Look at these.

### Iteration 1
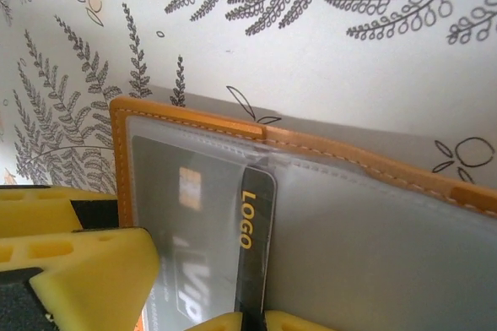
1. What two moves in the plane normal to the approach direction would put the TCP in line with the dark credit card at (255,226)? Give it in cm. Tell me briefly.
Translate 0.0 cm right and 3.0 cm up.
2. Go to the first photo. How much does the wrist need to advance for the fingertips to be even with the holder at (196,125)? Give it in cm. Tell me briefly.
About 2.3 cm.

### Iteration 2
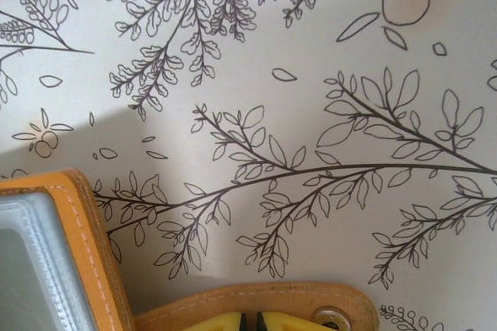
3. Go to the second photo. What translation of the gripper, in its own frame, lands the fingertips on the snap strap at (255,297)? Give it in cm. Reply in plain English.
0.1 cm right, 1.0 cm up and 0.0 cm forward in the gripper frame.
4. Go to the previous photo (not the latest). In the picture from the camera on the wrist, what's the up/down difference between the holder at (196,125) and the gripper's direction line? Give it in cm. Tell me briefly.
Moving 5.2 cm up aligns it.
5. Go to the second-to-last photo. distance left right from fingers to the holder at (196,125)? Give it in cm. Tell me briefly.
1.6 cm left, approximately.
